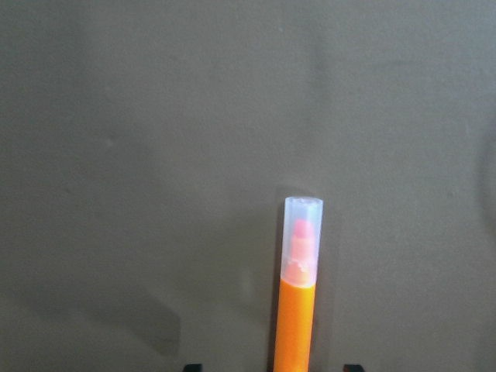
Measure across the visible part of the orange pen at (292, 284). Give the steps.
True size ~ 1.4 cm
Endpoints: (280, 283), (314, 286)
Apparent size = sqrt((314 - 280)**2 + (286 - 283)**2) = 34 px
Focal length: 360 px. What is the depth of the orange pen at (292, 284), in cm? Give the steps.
Distance = focal length * true size / apparent size = 360 * 1.4 / 34 = 14.8 cm
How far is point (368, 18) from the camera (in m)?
0.144
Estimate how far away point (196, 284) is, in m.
0.162
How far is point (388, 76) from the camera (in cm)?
14.8
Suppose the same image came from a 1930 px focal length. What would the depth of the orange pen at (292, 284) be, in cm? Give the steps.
Distance = focal length * true size / apparent size = 1930 * 1.4 / 34 = 79.5 cm
